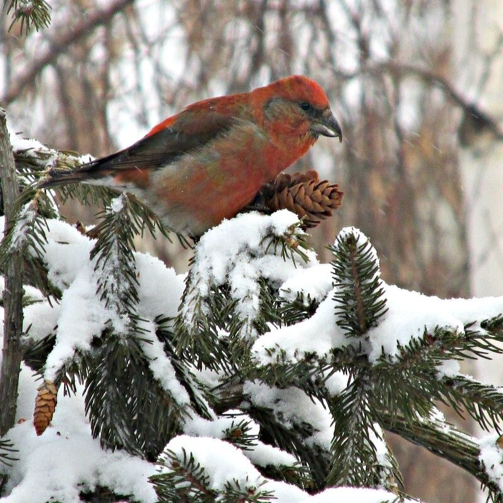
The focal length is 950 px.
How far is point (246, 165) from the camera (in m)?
0.478
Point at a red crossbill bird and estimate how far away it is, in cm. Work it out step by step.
Location: (214, 153)
Edge pixels: (41, 186), (330, 110)
Apparent size = sqrt((330 - 41)^2 + (186 - 110)^2) = 299 px
True size: about 15.5 cm
Distance from the camera = focal length * true size / apparent size = 950 * 15.5 / 299 = 49.2 cm
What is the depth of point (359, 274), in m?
0.292
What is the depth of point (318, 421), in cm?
33.6
